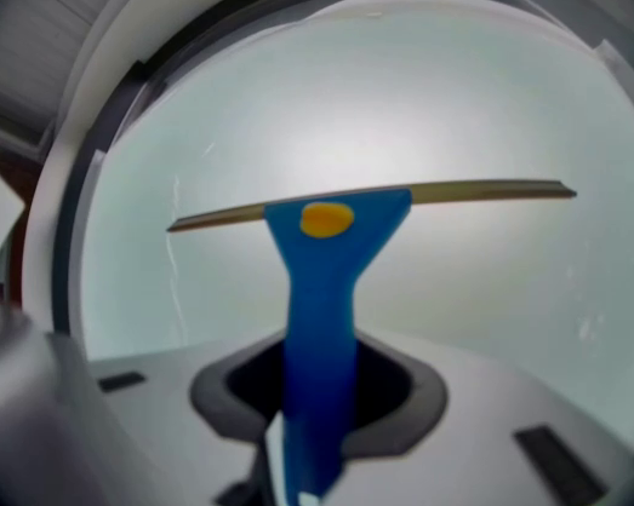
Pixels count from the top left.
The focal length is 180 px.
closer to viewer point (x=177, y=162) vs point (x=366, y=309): point (x=366, y=309)
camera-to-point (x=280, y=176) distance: 136 mm
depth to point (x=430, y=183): 102 mm
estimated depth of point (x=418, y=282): 101 mm
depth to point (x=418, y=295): 100 mm
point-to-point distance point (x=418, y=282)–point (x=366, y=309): 35 mm
